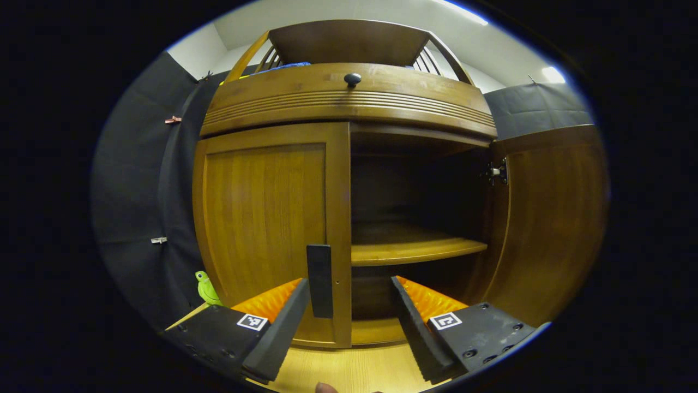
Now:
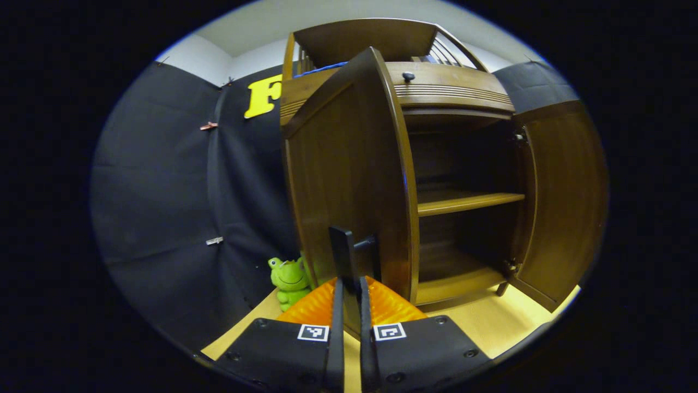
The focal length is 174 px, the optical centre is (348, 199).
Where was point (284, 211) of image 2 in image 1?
hidden
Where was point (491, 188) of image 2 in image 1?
[448, 228]
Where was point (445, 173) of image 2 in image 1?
[397, 203]
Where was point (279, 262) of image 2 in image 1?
[205, 277]
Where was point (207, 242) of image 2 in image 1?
[152, 240]
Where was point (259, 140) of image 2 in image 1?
hidden
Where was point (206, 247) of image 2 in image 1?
[151, 245]
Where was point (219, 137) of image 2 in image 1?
[179, 133]
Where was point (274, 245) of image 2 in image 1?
hidden
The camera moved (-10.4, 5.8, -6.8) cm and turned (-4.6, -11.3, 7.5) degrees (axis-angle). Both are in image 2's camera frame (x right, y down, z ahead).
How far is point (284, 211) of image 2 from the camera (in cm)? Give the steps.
Match in image 1: hidden, so can't triangulate
Estimated depth ≈ 82.9 cm
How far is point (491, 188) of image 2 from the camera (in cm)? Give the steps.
Match in image 1: (448, 228)
Lens distortion: too large to triangulate
Estimated depth ≈ 42.3 cm
